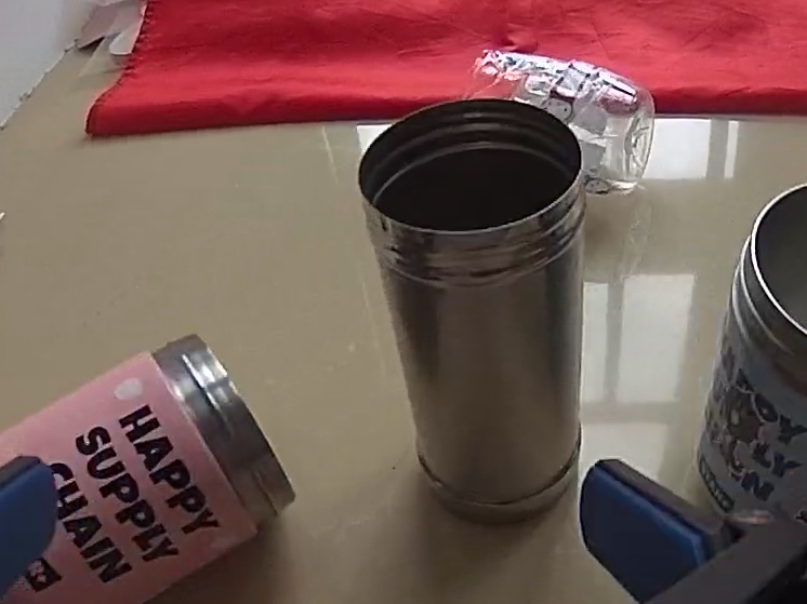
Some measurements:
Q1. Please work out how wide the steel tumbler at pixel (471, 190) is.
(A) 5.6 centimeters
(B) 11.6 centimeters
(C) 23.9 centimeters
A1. A

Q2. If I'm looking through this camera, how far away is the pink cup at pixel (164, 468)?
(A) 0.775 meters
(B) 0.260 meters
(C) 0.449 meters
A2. B

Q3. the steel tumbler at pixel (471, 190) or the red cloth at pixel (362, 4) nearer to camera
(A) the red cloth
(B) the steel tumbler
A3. B

